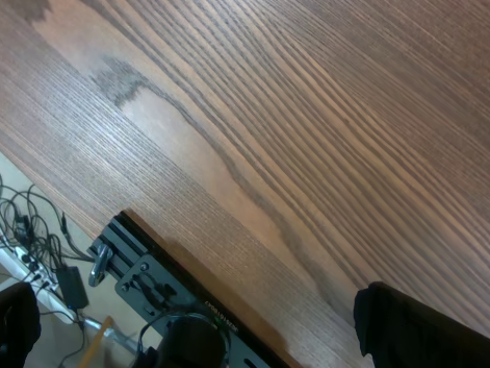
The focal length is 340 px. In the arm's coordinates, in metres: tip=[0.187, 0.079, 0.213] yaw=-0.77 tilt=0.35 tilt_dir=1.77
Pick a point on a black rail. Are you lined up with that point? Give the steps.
Black rail: pixel (171, 295)
Spot straight below the gripper: (275, 159)
Gap right in the image ≈ -0.095 m
Gap up in the image ≈ -0.146 m
Image right, in the arm's axes = (cos(yaw), sin(yaw)) = (cos(-0.77), sin(-0.77)) = (0.718, -0.696)
Image up, in the arm's axes = (-sin(yaw), cos(yaw)) = (0.696, 0.718)
Move = gap right × image right + gap up × image up = -0.095 × (0.718, -0.696) + (-0.146) × (0.696, 0.718) = (-0.170, -0.039) m
Target = tip + move = (0.187, 0.079) + (-0.170, -0.039) = (0.017, 0.040) m
Length of the move = √((-0.170)² + (-0.039)²) = 0.174 m
Lined up (within 0.02 m)? 0.174 ≥ 0.02, so no
